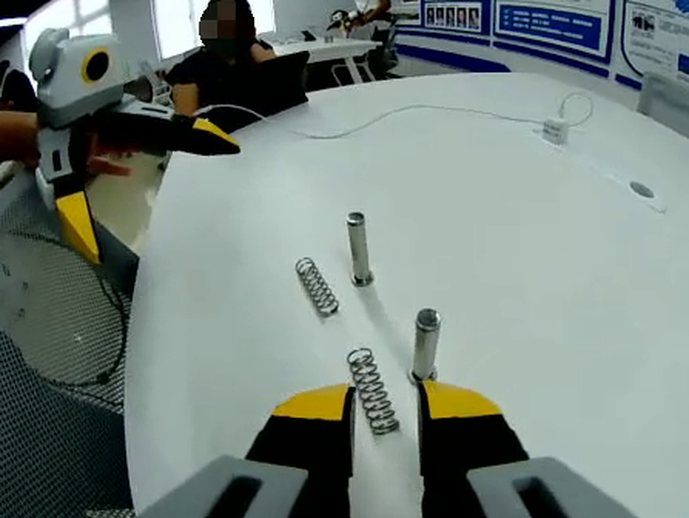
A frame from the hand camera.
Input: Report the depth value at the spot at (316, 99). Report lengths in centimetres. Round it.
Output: 67 cm, roughly.
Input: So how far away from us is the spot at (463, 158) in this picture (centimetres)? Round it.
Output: The spot at (463, 158) sits about 38 cm away.
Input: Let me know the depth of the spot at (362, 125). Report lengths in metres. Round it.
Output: The depth is 0.50 m.
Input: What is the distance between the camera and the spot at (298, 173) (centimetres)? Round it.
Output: It's about 39 cm away.
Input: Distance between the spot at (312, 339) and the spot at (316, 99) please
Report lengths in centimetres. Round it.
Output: Close to 62 cm.
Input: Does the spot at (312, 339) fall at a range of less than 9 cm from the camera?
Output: nope
